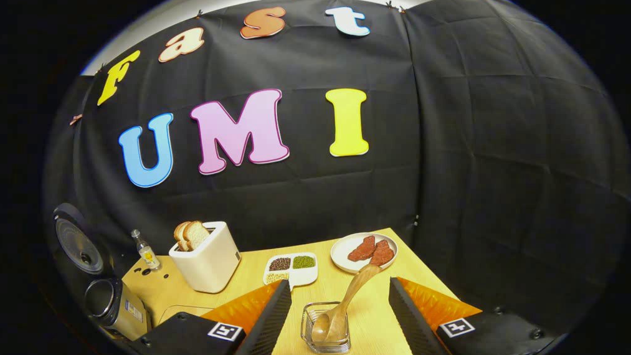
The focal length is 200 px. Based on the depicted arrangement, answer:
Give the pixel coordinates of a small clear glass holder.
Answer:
(324, 335)

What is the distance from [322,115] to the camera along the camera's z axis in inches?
29.38

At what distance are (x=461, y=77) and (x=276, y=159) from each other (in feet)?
2.934

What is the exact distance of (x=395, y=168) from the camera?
2.780ft

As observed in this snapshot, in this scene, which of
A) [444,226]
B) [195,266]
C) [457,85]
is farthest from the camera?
[444,226]

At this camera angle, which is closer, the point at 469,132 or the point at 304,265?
the point at 304,265

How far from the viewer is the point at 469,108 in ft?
1.995

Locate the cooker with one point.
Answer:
(115, 307)

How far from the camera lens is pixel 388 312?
0.304m

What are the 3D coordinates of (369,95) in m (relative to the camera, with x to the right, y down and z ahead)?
(0.219, -0.405, 0.775)

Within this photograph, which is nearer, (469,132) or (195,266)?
(195,266)

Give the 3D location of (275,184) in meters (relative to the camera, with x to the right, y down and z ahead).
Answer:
(-0.151, 0.029, 0.746)

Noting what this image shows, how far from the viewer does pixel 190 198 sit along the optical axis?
2.227 feet

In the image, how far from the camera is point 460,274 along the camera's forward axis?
666 mm

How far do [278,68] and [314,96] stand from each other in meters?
0.207

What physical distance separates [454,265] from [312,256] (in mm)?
724

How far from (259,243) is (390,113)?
2.776ft

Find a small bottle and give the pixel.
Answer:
[144,251]

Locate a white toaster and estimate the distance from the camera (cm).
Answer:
[205,257], 42.0 cm

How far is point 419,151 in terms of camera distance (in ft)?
2.851

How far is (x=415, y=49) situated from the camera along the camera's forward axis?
2.496 feet
